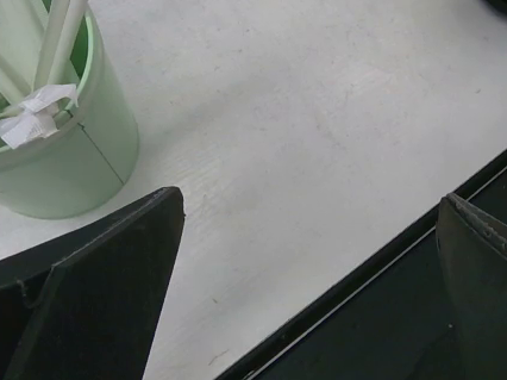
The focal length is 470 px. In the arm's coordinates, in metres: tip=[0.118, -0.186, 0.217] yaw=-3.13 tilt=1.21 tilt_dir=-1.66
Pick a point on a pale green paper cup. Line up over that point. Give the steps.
Pale green paper cup: pixel (60, 176)
Where the gripper would land: (247, 253)
Gap right in the image ≈ -0.105 m
Gap up in the image ≈ 0.027 m
Image right, in the arm's axes = (cos(yaw), sin(yaw)) = (cos(-3.13), sin(-3.13)) = (-1.000, -0.012)
Image up, in the arm's axes = (-sin(yaw), cos(yaw)) = (0.012, -1.000)
Move = gap right × image right + gap up × image up = -0.105 × (-1.000, -0.012) + 0.027 × (0.012, -1.000) = (0.105, -0.026) m
New position = tip + move = (0.118, -0.186) + (0.105, -0.026) = (0.223, -0.212) m
Length of the move = √(0.105² + (-0.026)²) = 0.108 m
Lined up before the move (within 0.02 m)? 0.108 ≥ 0.02, so no
